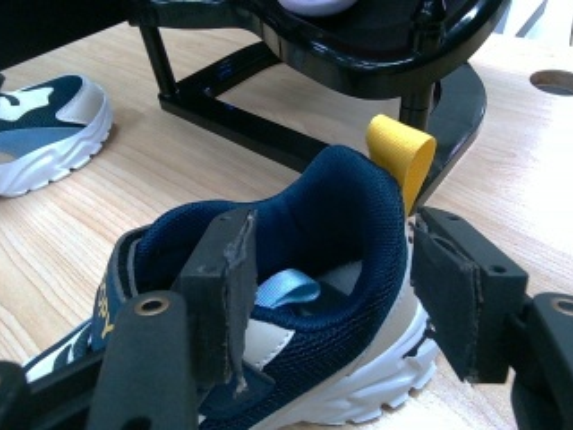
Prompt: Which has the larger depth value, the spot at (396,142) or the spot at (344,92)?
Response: the spot at (344,92)

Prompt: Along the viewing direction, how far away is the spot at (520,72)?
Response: roughly 0.362 meters

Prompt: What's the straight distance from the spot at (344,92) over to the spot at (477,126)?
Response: roughly 0.151 meters

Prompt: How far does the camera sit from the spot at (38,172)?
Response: roughly 0.302 meters

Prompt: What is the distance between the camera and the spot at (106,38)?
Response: roughly 0.518 meters

